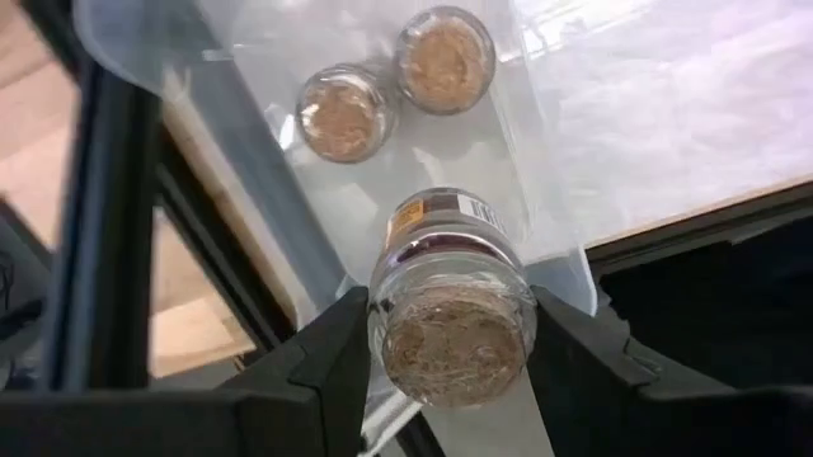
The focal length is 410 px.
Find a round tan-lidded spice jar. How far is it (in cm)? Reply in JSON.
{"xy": [452, 298], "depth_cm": 7.9}
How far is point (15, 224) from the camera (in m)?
0.29
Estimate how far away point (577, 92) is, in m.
0.21
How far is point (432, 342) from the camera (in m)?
0.08
